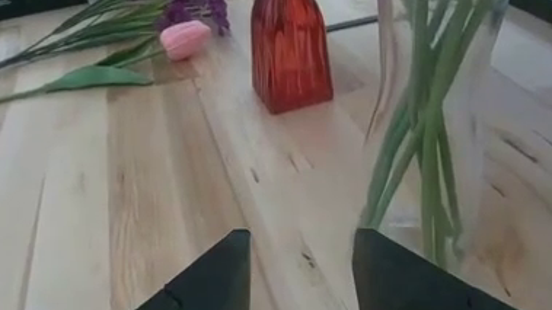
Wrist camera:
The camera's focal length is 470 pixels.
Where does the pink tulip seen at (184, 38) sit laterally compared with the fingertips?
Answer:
Roughly 3.2 in left.
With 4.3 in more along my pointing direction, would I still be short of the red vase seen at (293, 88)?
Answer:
yes
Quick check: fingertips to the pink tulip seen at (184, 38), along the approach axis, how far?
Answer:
14.3 in along the approach axis.
